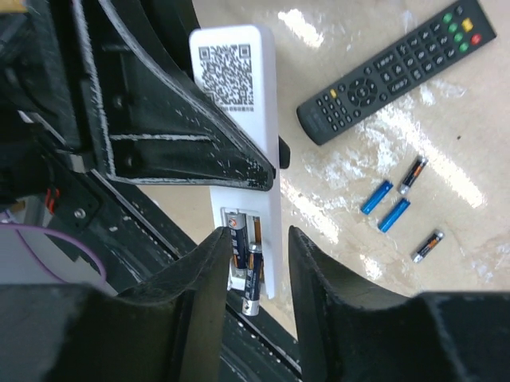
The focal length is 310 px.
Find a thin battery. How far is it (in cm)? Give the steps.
Location: (433, 240)
Endpoints: (413, 261), (441, 231)
Apparent size = sqrt((441 - 413)**2 + (261 - 231)**2) = 41 px
Physical size ~ 4.3 cm
Depth = focal length * physical size / apparent size = 310 * 4.3 / 41 = 32.5 cm
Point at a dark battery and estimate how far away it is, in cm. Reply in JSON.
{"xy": [236, 219], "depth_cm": 17.4}
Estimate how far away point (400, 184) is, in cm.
33.3
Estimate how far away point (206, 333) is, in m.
0.091
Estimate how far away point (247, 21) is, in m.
0.331
